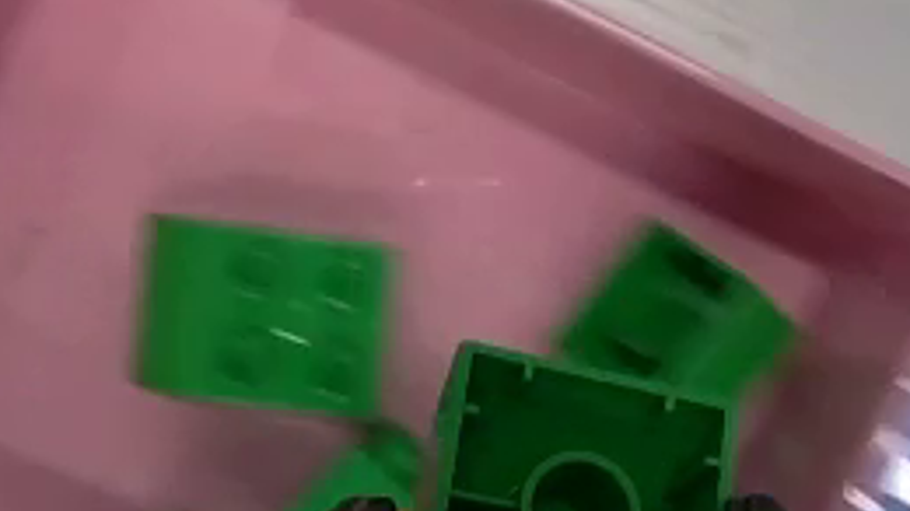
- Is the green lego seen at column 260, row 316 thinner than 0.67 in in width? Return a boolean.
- False
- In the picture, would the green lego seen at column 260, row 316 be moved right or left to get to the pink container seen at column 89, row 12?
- Left.
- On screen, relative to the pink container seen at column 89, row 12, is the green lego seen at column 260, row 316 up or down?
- Down.
